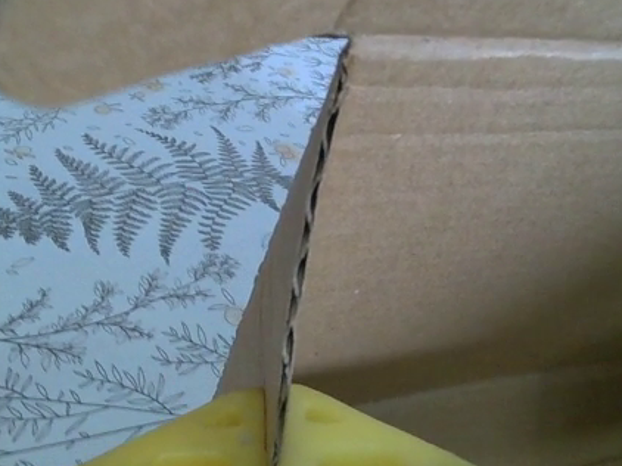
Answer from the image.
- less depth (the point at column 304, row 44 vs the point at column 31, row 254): The point at column 31, row 254.
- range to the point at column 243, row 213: 28.5 cm.
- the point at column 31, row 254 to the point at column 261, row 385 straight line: 18.6 cm.
